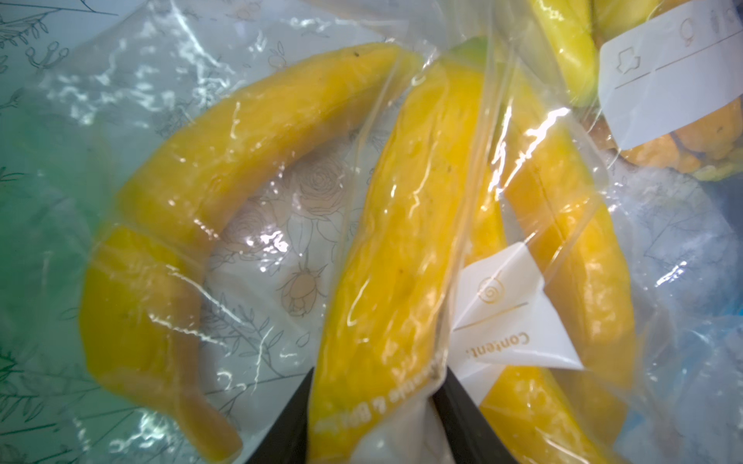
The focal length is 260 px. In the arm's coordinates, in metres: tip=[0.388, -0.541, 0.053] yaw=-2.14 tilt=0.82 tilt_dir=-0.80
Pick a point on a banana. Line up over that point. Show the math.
Banana: at (277, 116)
Spot straight below the gripper: (360, 365)
Offset right in the image ~ -0.046 m
Offset up in the image ~ 0.103 m
Image right, in the arm's axes = (cos(yaw), sin(yaw)) = (cos(-2.14), sin(-2.14)) = (-0.539, -0.842)
Image up, in the arm's axes = (-sin(yaw), cos(yaw)) = (0.842, -0.539)
Move = offset right * image right + offset up * image up = -0.046 * (-0.539, -0.842) + 0.103 * (0.842, -0.539) = (0.112, -0.017) m
New position = tip + move = (0.388, -0.541) + (0.112, -0.017) = (0.500, -0.558) m
Distance to move = sqrt(0.112**2 + (-0.017)**2) = 0.113 m
Lined up already (within 0.02 m)? 0.113 >= 0.02, so no
